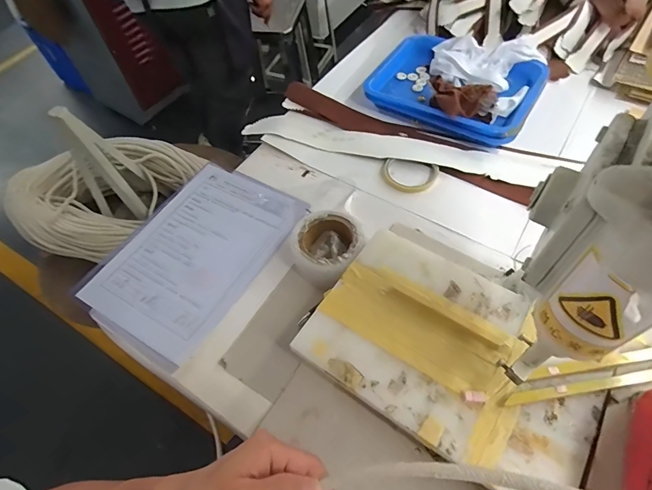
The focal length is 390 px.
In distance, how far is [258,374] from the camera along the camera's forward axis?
1.565ft

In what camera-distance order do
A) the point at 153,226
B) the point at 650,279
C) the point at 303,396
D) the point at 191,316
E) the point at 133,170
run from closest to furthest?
the point at 650,279 → the point at 303,396 → the point at 191,316 → the point at 153,226 → the point at 133,170

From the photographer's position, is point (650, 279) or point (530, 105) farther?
point (530, 105)

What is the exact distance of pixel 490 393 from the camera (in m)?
0.39

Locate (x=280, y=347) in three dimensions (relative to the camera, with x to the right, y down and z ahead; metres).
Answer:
(-0.057, 0.129, 0.492)

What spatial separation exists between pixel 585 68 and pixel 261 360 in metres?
0.79

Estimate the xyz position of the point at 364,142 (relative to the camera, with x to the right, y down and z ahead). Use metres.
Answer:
(0.066, -0.176, 0.671)

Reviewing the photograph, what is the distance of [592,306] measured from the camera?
0.23 m

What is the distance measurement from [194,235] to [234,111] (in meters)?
0.88

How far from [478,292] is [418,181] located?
238 mm

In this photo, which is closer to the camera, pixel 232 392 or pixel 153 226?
pixel 232 392

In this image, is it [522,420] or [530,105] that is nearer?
[522,420]

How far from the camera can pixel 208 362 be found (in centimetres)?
48.8

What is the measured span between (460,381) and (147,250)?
46.1cm

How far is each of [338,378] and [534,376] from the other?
19.8 cm

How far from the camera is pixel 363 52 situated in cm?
80.6

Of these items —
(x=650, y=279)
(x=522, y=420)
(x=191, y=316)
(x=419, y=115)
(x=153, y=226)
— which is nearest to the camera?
(x=650, y=279)

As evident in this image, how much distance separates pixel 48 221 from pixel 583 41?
3.892 ft

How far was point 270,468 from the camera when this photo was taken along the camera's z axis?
0.994 ft

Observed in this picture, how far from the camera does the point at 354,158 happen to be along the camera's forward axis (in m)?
0.66

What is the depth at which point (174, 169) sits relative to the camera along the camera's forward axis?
0.92 m

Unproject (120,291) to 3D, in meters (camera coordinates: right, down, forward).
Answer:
(-0.289, 0.065, 0.546)

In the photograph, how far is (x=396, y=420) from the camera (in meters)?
0.39
